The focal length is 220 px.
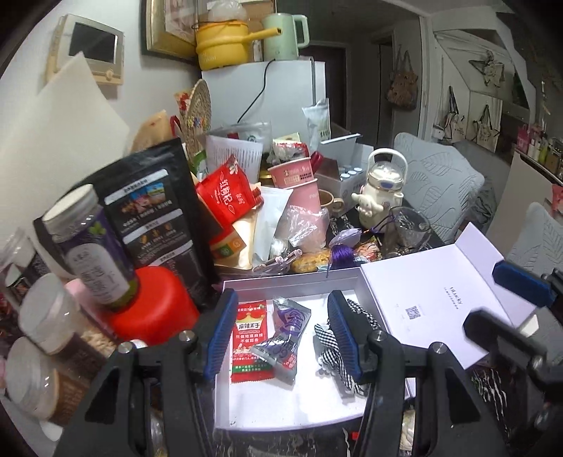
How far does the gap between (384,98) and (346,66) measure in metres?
1.12

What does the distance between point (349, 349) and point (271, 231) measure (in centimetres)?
29.3

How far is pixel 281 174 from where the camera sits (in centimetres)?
37.6

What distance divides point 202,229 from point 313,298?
210 mm

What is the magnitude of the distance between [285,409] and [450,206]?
1.982ft

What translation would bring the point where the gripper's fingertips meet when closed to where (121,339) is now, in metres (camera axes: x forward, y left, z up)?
(0.022, 0.157, -0.066)

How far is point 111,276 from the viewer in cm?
14.8

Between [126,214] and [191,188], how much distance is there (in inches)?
3.59

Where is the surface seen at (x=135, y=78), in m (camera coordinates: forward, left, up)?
(0.357, 0.386, 0.424)

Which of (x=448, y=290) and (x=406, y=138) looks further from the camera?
(x=406, y=138)

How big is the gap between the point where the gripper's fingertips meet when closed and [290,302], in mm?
201

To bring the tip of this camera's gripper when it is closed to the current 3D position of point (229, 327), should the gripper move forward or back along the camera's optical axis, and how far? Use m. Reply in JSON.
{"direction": "back", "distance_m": 0.037}

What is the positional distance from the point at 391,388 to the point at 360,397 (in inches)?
9.67

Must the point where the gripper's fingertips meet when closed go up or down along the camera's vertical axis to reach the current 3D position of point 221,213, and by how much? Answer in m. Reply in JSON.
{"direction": "up", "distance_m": 0.068}

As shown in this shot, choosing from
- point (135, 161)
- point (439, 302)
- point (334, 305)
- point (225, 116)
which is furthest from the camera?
point (225, 116)

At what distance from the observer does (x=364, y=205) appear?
1.469 ft

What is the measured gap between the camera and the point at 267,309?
0.34 m

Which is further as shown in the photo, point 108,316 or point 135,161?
point 135,161

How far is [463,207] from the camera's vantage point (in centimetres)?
40.1

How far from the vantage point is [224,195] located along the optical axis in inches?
16.17

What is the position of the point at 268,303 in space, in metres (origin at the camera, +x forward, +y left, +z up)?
(0.345, 0.020, -0.110)

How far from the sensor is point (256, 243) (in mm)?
368

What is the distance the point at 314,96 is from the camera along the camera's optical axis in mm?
754

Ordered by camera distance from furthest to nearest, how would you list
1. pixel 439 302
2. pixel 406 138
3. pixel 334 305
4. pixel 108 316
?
1. pixel 406 138
2. pixel 439 302
3. pixel 108 316
4. pixel 334 305

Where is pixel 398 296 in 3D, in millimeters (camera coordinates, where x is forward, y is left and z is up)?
(271, -172, -85)

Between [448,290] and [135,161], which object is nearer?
[135,161]

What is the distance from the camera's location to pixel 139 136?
0.22 meters
